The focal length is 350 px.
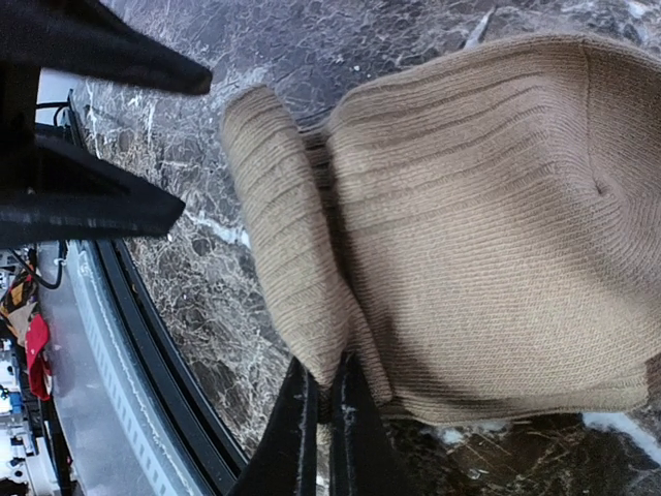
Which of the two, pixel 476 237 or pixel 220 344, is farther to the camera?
pixel 220 344

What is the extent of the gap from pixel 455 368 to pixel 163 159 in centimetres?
18.1

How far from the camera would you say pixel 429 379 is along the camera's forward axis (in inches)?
3.02

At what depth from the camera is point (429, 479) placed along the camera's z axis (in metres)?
0.082

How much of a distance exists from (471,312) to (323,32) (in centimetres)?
10.6

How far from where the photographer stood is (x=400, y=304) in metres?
0.082

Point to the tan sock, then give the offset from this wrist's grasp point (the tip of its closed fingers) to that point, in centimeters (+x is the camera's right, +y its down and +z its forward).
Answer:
(485,227), offset (3.4, -3.4, -1.1)

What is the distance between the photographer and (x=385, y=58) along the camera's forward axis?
97 mm

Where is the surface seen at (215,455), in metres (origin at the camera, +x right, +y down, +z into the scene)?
(-0.050, 0.099, 0.145)

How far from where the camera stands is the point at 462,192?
0.239 feet

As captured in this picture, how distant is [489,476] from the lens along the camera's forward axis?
7.2 cm

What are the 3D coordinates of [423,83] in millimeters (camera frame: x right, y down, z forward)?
(25, -40, 77)

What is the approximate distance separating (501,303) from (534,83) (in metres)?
0.049

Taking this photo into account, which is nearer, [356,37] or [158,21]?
[356,37]

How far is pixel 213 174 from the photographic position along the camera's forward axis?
5.91 inches

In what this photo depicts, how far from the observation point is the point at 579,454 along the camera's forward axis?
0.191 ft

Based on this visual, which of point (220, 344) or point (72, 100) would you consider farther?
point (72, 100)

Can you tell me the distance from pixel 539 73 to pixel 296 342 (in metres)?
0.082
